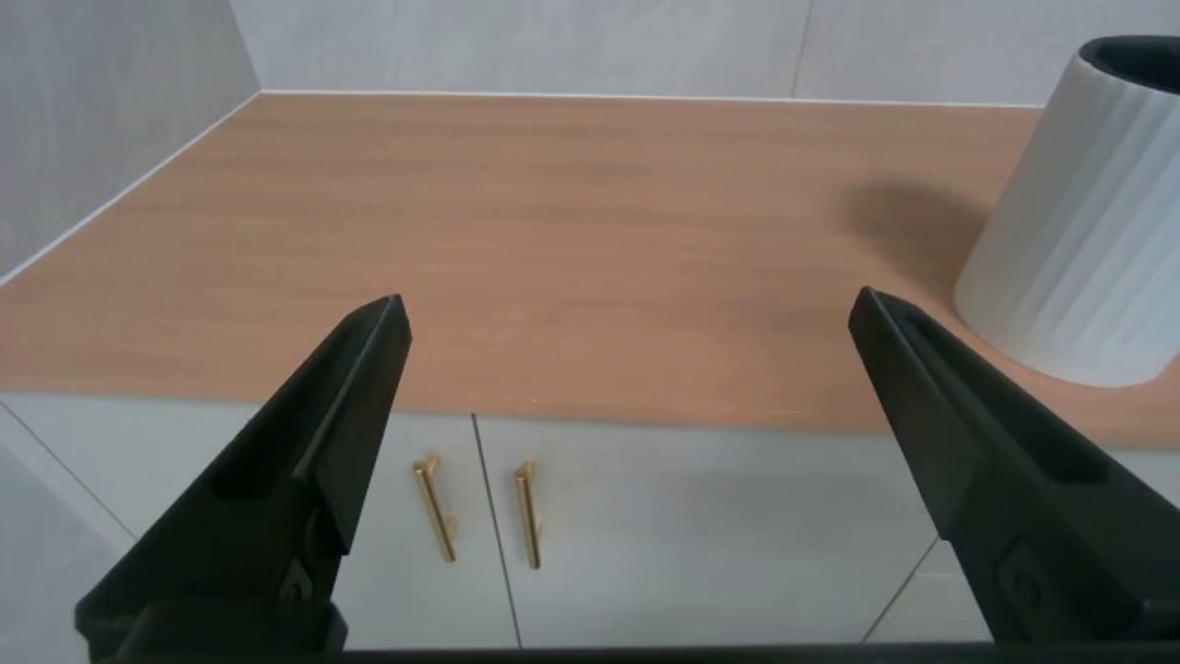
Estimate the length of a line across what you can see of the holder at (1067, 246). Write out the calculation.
Physical size ≈ 21.1 cm
Opposite edges: (1067, 67), (1067, 379)
Size in the image = 379 - 67 = 312 px
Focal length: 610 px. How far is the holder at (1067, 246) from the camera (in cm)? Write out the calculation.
Distance from the camera = focal length · physical size / size in the image = 610 · 21.1 / 312 = 41.3 cm
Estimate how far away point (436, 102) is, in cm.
86.6
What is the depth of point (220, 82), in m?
0.79
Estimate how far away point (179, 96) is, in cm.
72.7
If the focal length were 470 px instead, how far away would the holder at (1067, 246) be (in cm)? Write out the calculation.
Distance from the camera = focal length · physical size / size in the image = 470 · 21.1 / 312 = 31.8 cm
